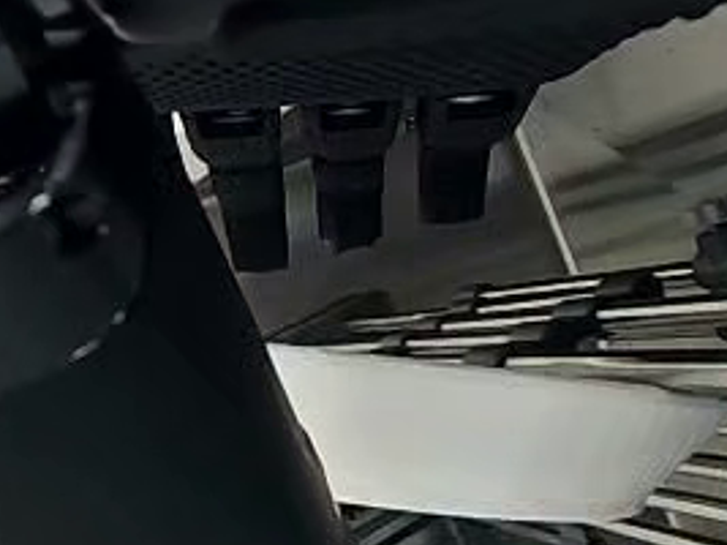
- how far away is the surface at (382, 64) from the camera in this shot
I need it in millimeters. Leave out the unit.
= 77
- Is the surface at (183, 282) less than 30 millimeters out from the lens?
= nope
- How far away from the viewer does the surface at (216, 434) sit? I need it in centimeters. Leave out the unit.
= 6.5
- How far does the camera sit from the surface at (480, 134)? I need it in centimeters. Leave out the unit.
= 14.8
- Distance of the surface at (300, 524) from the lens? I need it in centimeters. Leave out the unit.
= 7.3
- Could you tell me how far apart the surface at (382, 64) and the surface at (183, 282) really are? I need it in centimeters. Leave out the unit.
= 2.9
